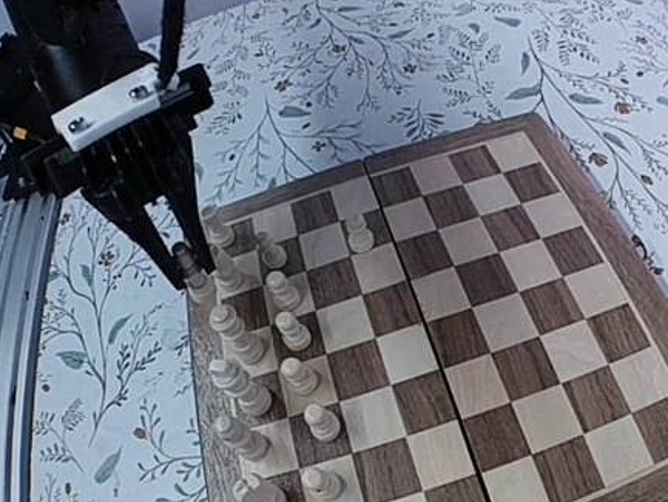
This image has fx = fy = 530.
Question: Kindly provide the distance between the surface at [543, 488] and the surface at [195, 73]. Use cm.
Answer: 26.5 cm

Question: Depth to the surface at [195, 73], please. Use cm.
Answer: 24.1 cm

Question: Measure the surface at [570, 104] to the surface at [101, 376], straight line. Use cm.
Answer: 43.7 cm

Question: the depth at the surface at [101, 376]? Use cm.
Answer: 35.4 cm

Question: Under 20 cm from the camera, the surface at [178, 142]?
Answer: No

Question: distance camera the surface at [3, 416]
Use cm.
Answer: 35.3 cm

Question: What's the depth of the surface at [543, 488] in this frame? Use cm.
Answer: 22.5 cm

Question: camera to the surface at [5, 14] distance pls
Use cm.
Answer: 46.6 cm

